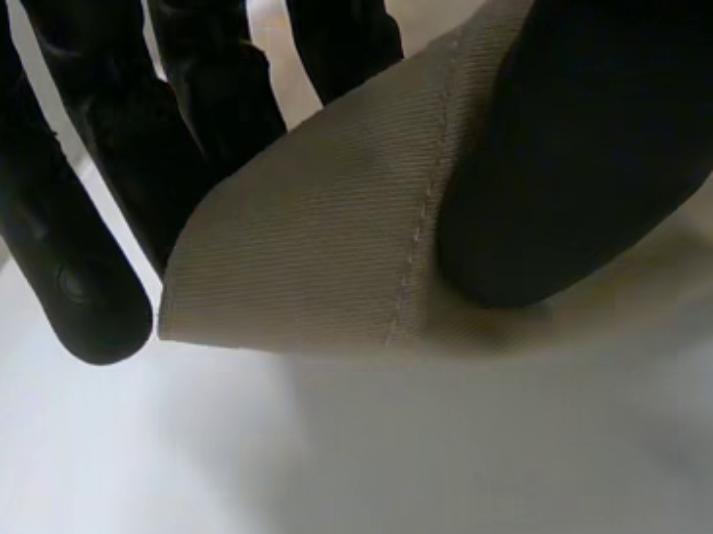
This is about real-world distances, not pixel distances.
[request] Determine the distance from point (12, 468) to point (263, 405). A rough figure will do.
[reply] approximately 15 cm
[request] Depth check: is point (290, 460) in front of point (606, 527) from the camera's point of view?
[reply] no
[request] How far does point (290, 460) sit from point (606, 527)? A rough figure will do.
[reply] approximately 9 cm
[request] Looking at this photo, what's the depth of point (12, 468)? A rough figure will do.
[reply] approximately 30 cm
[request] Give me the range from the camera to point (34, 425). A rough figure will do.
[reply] approximately 32 cm
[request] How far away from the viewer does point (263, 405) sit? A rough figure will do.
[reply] approximately 21 cm
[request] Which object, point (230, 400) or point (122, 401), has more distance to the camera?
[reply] point (122, 401)
